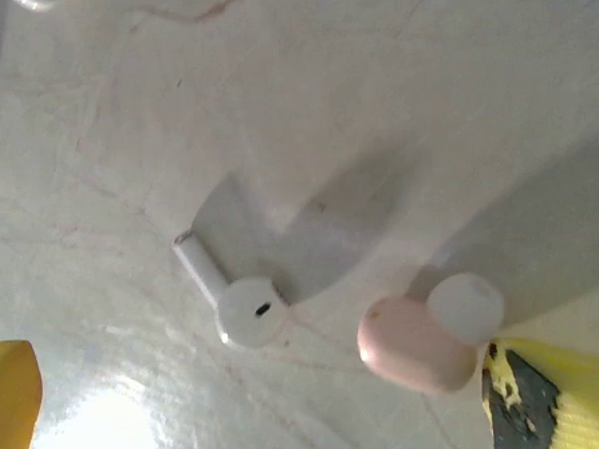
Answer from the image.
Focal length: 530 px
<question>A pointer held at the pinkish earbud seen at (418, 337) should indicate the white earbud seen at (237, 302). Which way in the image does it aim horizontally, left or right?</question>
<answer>Left</answer>
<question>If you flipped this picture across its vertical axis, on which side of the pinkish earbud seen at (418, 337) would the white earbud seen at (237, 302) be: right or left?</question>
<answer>Right</answer>
